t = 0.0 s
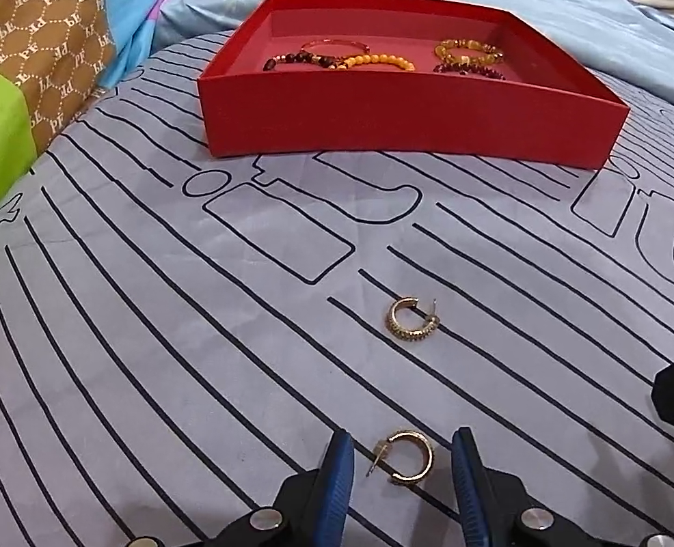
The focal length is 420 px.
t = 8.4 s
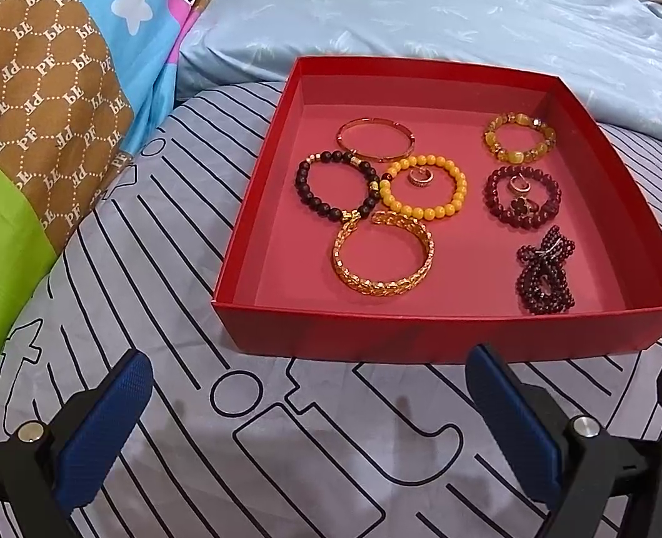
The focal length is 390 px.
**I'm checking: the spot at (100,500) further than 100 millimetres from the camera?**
Yes.

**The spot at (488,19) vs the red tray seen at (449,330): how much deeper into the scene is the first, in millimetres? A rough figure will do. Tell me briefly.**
238 millimetres more distance.

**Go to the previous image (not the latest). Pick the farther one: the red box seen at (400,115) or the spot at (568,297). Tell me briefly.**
The red box seen at (400,115), I'd say.

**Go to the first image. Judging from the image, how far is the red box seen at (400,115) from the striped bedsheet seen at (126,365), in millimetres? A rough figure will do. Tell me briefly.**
About 173 millimetres apart.

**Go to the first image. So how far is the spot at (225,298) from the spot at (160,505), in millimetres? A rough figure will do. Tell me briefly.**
Somewhere around 81 millimetres.

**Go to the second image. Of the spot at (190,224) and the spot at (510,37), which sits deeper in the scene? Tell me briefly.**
The spot at (510,37).

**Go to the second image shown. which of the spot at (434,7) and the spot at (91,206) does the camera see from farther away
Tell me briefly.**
Looks like the spot at (434,7).

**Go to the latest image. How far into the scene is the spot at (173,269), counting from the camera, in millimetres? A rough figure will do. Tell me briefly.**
It's 222 millimetres away.

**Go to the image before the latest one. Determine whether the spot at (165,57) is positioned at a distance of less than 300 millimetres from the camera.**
No.

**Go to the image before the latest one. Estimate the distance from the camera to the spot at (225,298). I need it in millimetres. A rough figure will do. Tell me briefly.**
It's about 161 millimetres away.

